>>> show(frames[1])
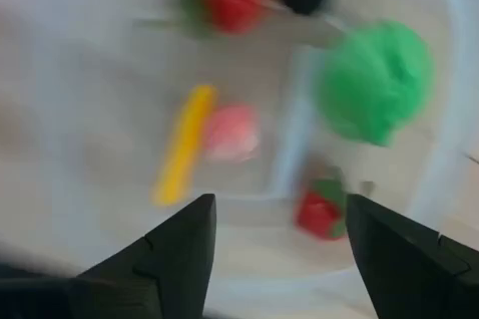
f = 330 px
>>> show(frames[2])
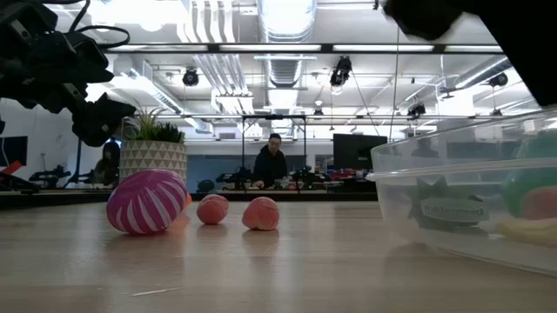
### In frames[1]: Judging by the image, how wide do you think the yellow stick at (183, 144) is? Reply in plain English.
Something like 1.7 cm.

